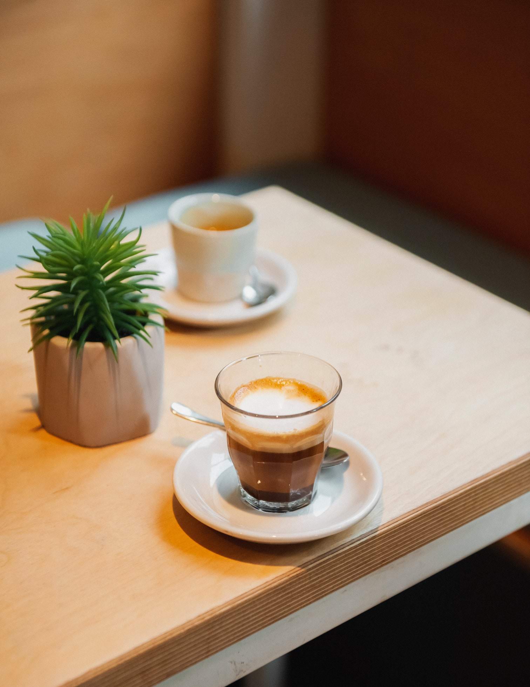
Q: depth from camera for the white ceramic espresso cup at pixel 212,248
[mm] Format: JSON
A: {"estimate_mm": 796}
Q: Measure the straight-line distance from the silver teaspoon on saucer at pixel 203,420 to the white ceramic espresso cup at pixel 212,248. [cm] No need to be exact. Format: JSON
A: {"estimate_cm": 18}
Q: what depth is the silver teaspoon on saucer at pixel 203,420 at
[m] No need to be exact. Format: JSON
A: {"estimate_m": 0.65}
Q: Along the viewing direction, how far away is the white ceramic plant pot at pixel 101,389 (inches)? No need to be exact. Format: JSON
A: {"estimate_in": 26}
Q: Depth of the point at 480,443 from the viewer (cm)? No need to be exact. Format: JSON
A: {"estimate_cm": 67}
